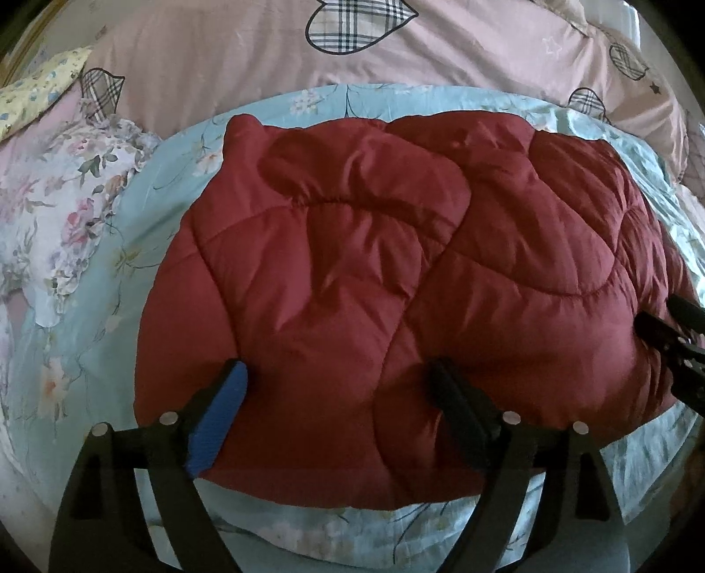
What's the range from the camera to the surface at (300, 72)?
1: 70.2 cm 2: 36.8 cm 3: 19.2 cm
2
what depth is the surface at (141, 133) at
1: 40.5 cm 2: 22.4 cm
1
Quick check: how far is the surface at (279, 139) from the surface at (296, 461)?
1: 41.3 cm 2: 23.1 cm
2
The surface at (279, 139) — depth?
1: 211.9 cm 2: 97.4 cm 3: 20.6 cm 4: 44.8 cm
3
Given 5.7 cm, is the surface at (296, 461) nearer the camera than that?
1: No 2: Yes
1
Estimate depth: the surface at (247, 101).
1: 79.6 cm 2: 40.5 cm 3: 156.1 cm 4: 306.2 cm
2
